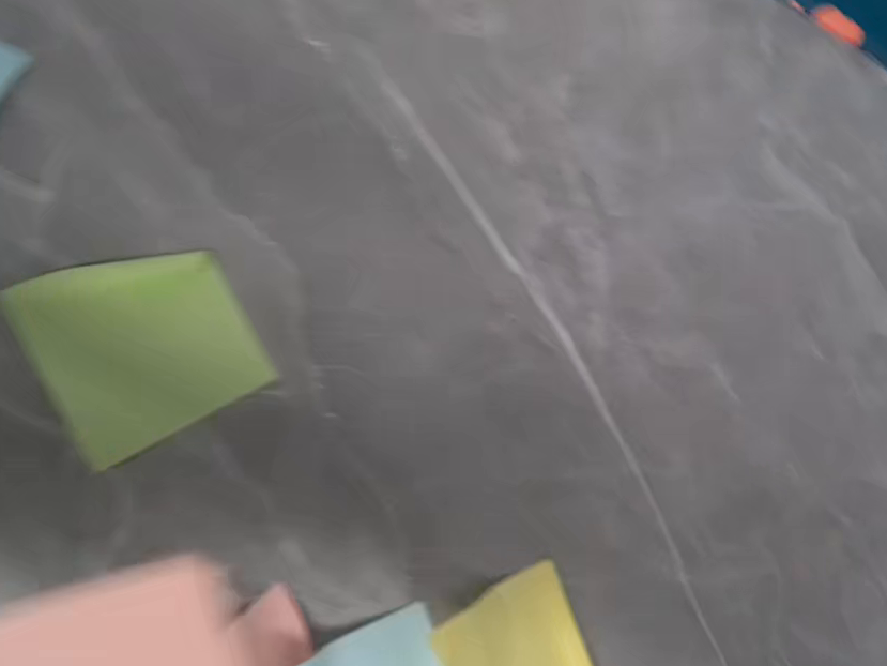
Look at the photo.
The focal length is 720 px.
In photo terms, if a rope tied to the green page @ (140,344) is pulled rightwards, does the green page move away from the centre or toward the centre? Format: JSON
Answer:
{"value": "toward the centre"}
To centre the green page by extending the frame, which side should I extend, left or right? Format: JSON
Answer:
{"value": "left"}
